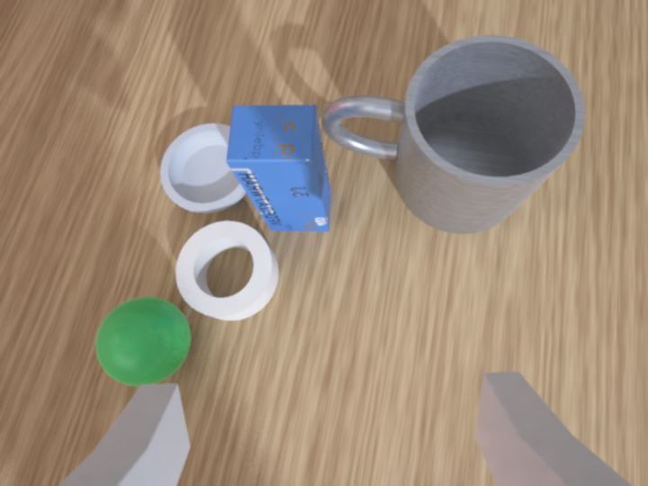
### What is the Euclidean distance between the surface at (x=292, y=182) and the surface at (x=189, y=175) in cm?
approximately 10 cm

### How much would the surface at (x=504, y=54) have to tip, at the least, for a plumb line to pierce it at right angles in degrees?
approximately 90°

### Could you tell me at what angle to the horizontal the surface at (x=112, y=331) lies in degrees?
approximately 16°

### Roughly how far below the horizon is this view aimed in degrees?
approximately 73°

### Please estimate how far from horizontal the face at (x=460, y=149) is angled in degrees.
approximately 0°

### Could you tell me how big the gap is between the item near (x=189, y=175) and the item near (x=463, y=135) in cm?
approximately 5 cm

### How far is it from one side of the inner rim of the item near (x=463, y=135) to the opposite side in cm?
approximately 7 cm

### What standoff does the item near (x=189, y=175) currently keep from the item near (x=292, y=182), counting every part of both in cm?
approximately 1 cm

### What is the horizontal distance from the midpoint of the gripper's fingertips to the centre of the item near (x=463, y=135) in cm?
approximately 13 cm

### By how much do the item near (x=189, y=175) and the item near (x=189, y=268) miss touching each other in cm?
approximately 1 cm

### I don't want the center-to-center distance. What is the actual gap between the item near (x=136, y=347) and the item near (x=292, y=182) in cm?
approximately 6 cm

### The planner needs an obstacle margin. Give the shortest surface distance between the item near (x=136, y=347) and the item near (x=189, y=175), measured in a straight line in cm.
approximately 5 cm

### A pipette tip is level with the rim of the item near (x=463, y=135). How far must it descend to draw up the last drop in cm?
approximately 6 cm

